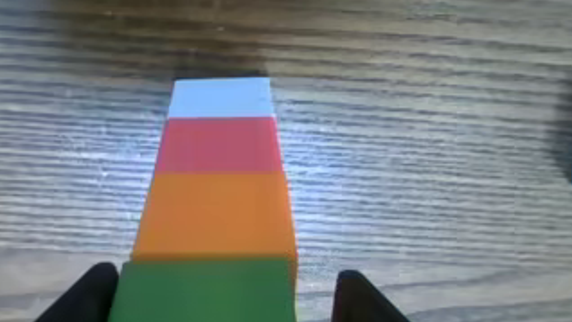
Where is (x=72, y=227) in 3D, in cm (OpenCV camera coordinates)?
(-6.5, 2.0, 17.7)

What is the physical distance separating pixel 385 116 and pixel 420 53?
20 mm

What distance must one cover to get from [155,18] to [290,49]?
0.120 feet

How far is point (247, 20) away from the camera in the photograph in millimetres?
153

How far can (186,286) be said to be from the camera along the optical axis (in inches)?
3.31

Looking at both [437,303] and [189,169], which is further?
[437,303]

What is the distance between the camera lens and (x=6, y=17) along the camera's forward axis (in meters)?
0.15

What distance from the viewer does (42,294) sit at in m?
0.19

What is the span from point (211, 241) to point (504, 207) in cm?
12.1

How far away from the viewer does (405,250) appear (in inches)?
7.53

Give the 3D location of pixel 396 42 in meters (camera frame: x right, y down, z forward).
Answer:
(0.029, -0.032, 0.159)

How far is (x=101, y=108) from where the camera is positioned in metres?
0.16

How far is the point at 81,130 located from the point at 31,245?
44 mm

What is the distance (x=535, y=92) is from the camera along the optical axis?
0.17 metres

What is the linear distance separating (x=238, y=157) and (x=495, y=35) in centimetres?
8.5

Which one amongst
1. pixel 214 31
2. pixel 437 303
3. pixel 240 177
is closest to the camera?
pixel 240 177

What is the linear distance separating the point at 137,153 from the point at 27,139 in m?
0.03

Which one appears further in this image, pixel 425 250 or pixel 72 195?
pixel 425 250

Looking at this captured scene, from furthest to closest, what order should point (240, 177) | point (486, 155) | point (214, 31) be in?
point (486, 155) > point (214, 31) > point (240, 177)

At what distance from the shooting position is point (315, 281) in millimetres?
193

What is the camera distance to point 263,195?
105mm

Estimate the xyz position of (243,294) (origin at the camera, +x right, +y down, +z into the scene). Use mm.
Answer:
(-6, 18, 83)

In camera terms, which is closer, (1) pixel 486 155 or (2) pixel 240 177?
(2) pixel 240 177
